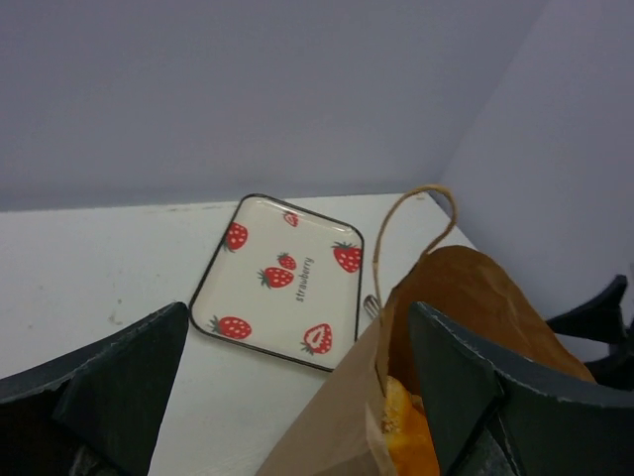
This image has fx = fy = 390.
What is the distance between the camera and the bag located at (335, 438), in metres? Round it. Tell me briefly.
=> Relative to the camera, the bag located at (335, 438) sits at a depth of 0.26 metres.
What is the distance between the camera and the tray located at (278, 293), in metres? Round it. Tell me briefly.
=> Relative to the camera, the tray located at (278, 293) sits at a depth of 0.65 metres.
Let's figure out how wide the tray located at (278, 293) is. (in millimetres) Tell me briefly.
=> The tray located at (278, 293) measures 267 millimetres across.
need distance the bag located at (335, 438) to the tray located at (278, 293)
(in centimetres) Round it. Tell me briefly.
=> From the bag located at (335, 438) to the tray located at (278, 293) it is 41 centimetres.
